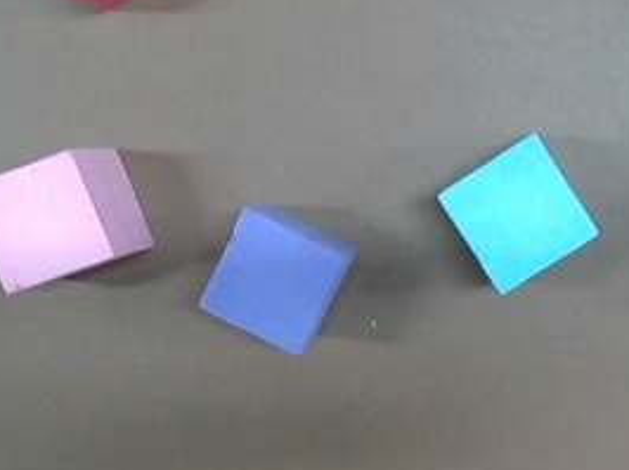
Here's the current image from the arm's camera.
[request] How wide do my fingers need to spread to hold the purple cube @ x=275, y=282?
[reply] 2.4 inches
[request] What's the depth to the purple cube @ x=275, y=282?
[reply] 18.5 inches
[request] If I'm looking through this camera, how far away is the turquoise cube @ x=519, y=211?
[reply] 18.1 inches
